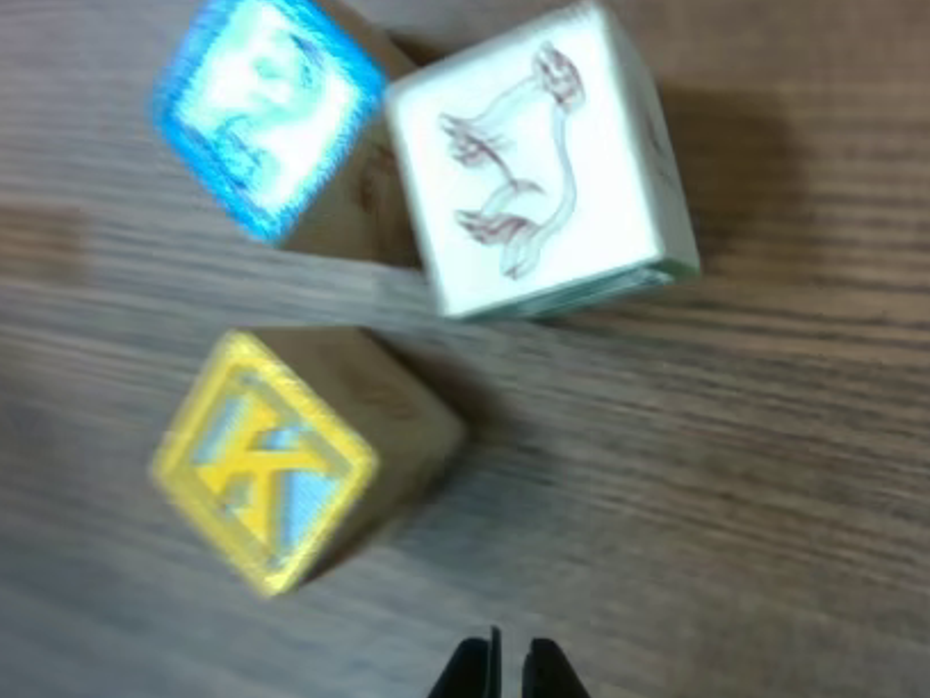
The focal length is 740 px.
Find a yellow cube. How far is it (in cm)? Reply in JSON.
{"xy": [313, 436], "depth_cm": 10.2}
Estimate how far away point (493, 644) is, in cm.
12.7
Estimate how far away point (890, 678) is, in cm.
10.6
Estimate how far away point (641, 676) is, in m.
0.120
